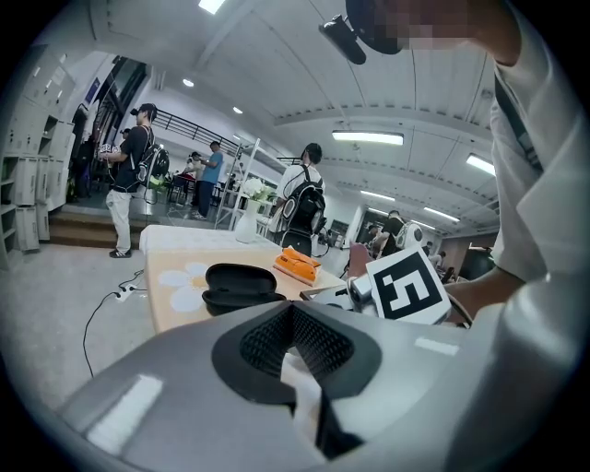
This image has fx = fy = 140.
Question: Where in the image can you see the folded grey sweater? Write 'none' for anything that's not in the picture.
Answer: none

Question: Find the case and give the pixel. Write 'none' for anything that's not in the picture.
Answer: (240, 281)

